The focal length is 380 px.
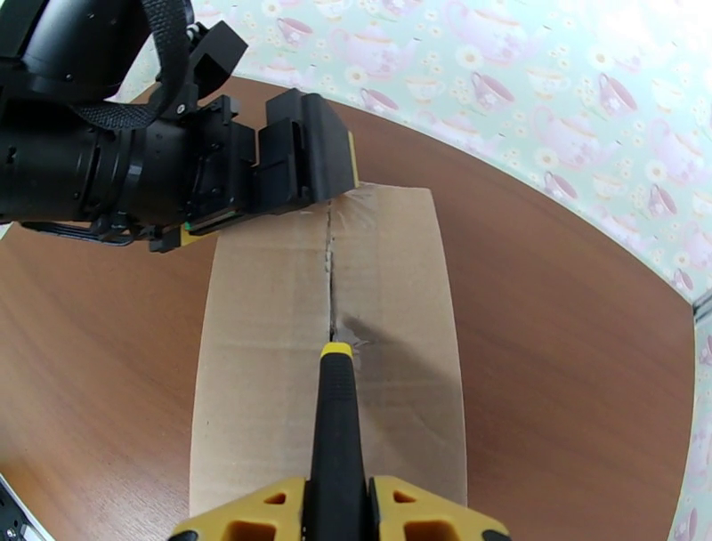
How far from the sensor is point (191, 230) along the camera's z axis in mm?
183

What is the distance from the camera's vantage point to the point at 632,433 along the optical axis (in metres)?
0.325

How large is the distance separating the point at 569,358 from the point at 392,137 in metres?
0.377

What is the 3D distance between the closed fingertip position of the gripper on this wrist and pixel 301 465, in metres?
0.069

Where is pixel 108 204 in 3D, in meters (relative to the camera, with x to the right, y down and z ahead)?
(-0.101, -0.040, 0.133)

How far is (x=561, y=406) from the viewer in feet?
1.113

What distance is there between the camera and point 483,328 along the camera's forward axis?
0.374m

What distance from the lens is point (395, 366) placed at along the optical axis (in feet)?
0.573

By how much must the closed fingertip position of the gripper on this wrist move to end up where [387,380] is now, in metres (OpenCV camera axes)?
(0.018, -0.011, 0.081)

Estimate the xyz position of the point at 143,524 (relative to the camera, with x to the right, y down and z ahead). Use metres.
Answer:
(-0.183, 0.208, 0.255)

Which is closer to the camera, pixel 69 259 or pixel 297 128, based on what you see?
pixel 297 128

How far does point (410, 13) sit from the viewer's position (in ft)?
1.267

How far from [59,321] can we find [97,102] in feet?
1.117

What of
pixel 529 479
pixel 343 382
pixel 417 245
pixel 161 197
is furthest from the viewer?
pixel 529 479

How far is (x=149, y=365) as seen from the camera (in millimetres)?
326

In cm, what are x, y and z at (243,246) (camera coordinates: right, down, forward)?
(-5.3, -2.7, 19.4)

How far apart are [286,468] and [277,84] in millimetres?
645

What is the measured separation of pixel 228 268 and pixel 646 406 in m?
0.510

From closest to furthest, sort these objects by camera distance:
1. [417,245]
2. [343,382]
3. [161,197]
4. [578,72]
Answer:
[343,382], [161,197], [417,245], [578,72]

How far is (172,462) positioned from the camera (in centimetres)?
28.7

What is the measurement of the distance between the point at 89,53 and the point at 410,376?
19.0cm

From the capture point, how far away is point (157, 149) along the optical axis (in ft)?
0.465

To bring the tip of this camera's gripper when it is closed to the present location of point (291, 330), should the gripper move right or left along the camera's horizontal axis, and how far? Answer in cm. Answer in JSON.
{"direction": "left", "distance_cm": 2.7}

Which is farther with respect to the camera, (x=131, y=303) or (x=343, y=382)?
(x=131, y=303)

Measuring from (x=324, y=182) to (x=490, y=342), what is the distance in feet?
0.896

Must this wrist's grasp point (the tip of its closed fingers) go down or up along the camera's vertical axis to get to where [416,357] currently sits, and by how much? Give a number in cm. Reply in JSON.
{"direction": "up", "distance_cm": 2.0}

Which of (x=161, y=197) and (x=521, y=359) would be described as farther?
(x=521, y=359)
